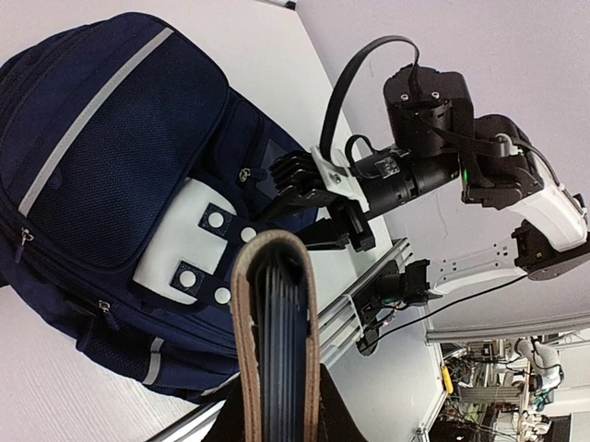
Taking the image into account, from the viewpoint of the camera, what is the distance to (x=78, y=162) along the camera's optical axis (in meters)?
0.208

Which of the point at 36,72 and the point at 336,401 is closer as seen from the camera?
the point at 336,401

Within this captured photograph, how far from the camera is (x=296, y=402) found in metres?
0.067

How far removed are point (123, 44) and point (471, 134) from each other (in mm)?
314

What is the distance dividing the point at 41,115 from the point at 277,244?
239mm

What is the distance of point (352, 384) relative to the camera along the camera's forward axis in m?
0.555

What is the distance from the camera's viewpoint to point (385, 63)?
0.690m

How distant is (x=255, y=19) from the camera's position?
2.073 ft

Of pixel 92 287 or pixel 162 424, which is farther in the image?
pixel 162 424

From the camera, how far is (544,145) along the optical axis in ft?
1.649

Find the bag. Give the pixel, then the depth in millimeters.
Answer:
[101, 157], 220 millimeters

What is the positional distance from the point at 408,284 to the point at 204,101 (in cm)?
51.6

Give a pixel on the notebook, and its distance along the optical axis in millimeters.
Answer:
(277, 331), 66 millimeters

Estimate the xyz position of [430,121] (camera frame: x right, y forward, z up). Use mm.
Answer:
(109, 215, 72)

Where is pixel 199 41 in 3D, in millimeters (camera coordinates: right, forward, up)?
(-161, 503, 319)

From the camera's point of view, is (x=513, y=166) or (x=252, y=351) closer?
(x=252, y=351)

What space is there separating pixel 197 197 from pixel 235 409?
0.240m

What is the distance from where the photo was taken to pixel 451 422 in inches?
83.03

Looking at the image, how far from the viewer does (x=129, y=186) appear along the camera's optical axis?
23.7cm
